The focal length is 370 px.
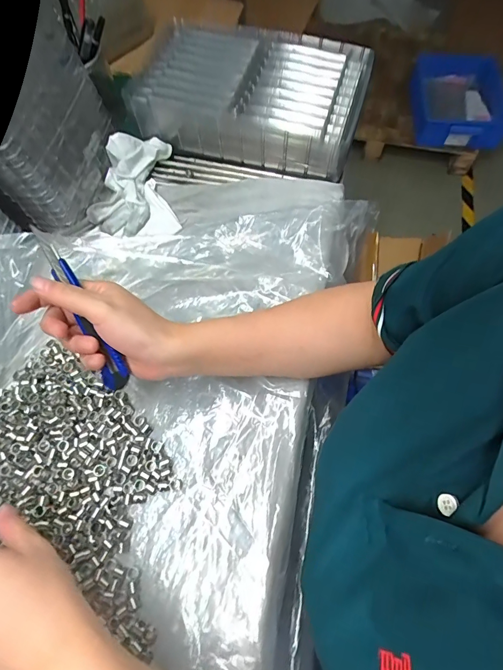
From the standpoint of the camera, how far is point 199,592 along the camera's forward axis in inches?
12.19

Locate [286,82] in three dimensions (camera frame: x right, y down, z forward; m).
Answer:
(0.045, -0.323, 0.476)

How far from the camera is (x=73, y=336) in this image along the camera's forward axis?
31.2 centimetres

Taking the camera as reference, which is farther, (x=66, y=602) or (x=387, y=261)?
(x=387, y=261)

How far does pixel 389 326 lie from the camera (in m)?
0.31

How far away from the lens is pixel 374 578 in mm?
210

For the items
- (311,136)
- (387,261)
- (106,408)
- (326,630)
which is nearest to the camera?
(326,630)

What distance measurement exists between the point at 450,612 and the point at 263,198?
0.42 meters

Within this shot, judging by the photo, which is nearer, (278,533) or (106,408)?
(278,533)

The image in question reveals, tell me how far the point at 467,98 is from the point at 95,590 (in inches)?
85.96

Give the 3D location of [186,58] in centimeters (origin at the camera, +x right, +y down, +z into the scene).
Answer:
(-8.4, -36.2, 48.6)

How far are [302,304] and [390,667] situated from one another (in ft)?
0.83

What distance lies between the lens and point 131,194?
0.46 metres

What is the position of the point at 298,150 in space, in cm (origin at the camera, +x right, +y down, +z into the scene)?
(5.7, -22.5, 45.4)

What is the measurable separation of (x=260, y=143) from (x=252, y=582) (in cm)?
46.5

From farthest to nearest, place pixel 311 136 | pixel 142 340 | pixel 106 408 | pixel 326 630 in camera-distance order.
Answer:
pixel 311 136
pixel 106 408
pixel 142 340
pixel 326 630

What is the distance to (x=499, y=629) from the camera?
155 mm

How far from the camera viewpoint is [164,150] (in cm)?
49.4

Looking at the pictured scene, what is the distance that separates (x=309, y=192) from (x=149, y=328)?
286 mm

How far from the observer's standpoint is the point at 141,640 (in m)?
0.29

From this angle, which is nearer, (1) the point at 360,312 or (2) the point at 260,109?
(1) the point at 360,312

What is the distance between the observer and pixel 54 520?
325 millimetres

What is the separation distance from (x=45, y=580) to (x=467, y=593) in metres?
0.25
